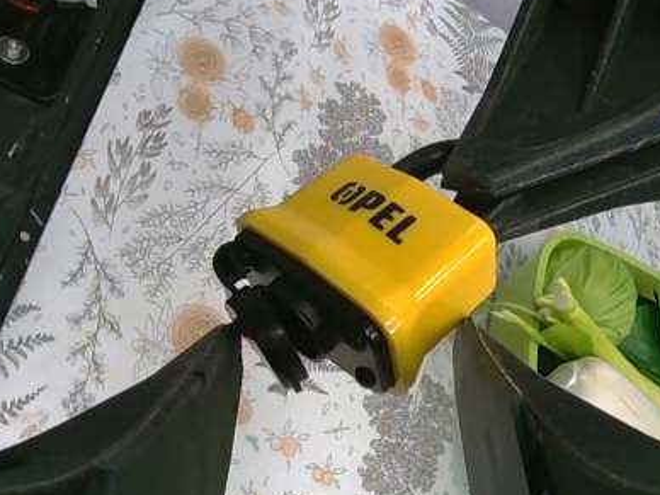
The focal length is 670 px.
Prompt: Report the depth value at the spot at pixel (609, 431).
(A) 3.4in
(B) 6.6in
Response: A

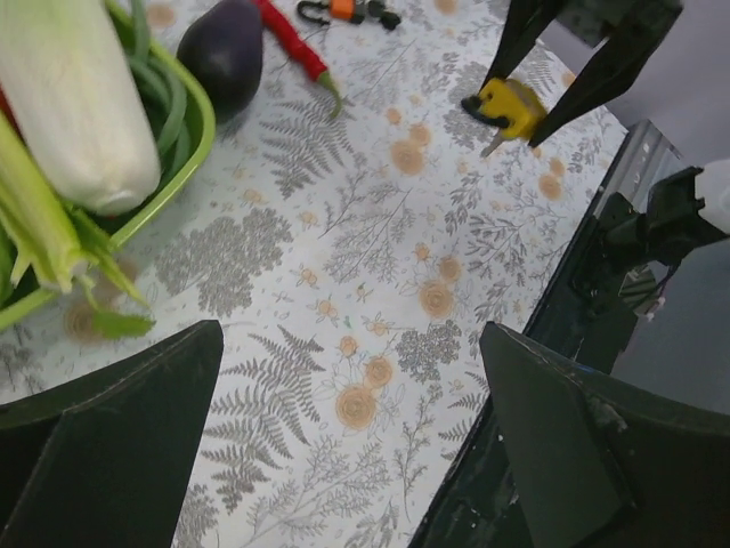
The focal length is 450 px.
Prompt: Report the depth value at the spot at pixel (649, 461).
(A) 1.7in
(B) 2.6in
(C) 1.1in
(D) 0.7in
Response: B

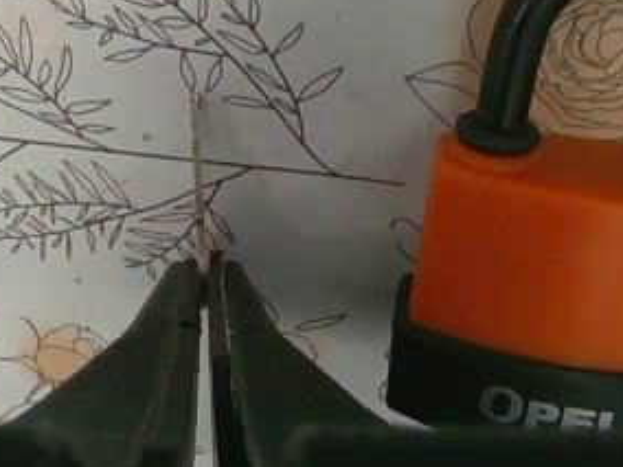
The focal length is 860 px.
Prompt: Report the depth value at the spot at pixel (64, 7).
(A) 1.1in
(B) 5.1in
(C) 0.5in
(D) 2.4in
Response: B

